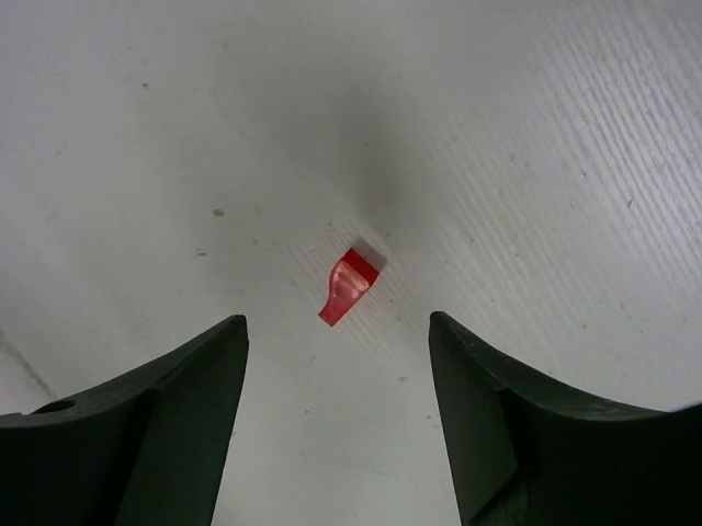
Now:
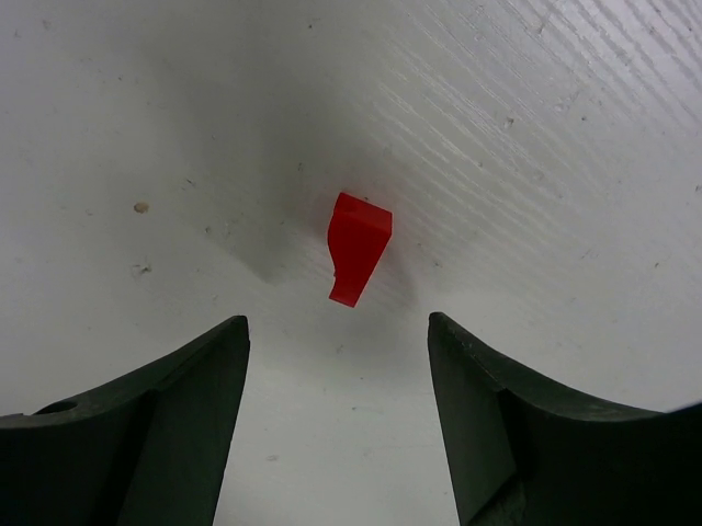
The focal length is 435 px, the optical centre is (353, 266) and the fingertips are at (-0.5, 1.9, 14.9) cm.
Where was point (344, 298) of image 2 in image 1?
[328, 318]
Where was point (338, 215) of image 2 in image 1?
[341, 263]
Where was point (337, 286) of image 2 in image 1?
[326, 308]
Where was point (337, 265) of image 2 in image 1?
[330, 294]
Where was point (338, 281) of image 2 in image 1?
[328, 304]
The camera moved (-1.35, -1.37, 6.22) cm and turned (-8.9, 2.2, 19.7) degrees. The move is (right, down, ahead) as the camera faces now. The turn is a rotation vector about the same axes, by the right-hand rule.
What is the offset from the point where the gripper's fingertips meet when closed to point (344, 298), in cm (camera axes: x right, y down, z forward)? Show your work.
In image 1: (328, 318)
Lens distortion: small
With the camera's turn undone = (328, 318) rotated by (8.9, -2.2, -19.7) degrees = (319, 260)
Shift in y = 260 - 298 = -38 px
Pixels from centre = 260 - 266 = -6 px
Depth = (focal length × move down - pixels from centre × move ahead) / shift = (435 × (-1.37) - (-6) × 6.22) / (-38) = (-595.95 - (-37.32)) / (-38) = -558.63 / (-38) = 14.7 cm
Right of the camera = (x - centre x) × depth / focal length = (344 - 353) × 14.7 / 435 = -0.3 cm
Down from the camera = (y - centre y) × depth / focal length = (298 - 266) × 14.7 / 435 = 1.1 cm
From the fingertips = (right, down, depth) - fingertips = (-0.3, 1.1, 14.7) - (-0.5, 1.9, 14.9) = (0.2, -0.8, -0.2) cm
Between the fingers? yes
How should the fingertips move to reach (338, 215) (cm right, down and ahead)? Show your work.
In image 1: (341, 263)
Lens distortion: small
With the camera's turn undone = (341, 263) rotated by (8.9, -2.2, -19.7) degrees = (312, 203)
Shift in x = 312 - 338 = -26 px
Pixels from centre = 312 - 353 = -41 px
Depth = (focal length × move right - pixels from centre × move ahead) / shift = (435 × (-1.35) - (-41) × 6.22) / (-26) = (-587.25 - (-255.02)) / (-26) = -332.23 / (-26) = 12.8 cm
Right of the camera = (x - centre x) × depth / focal length = (338 - 353) × 12.8 / 435 = -0.4 cm
Down from the camera = (y - centre y) × depth / focal length = (215 - 266) × 12.8 / 435 = -1.5 cm
From the fingertips = (right, down, depth) - fingertips = (-0.4, -1.5, 12.8) - (-0.5, 1.9, 14.9) = (0.1, -3.4, -2.1) cm
Between the fingers? no
